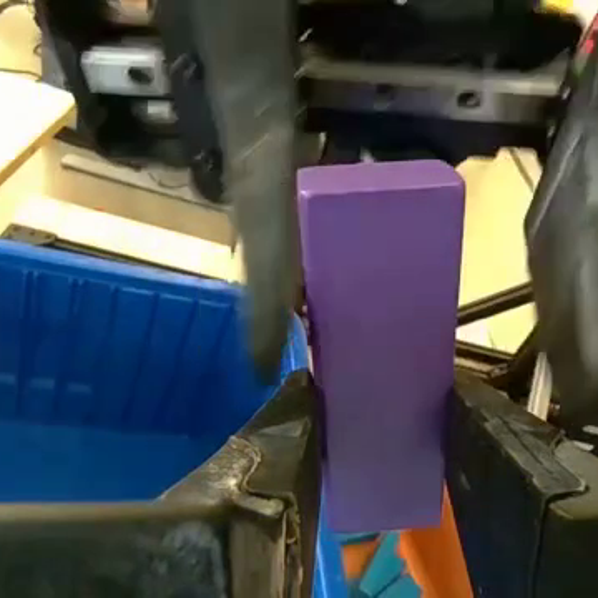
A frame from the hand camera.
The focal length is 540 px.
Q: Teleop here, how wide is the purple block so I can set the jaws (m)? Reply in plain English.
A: I'd put it at 0.024 meters.
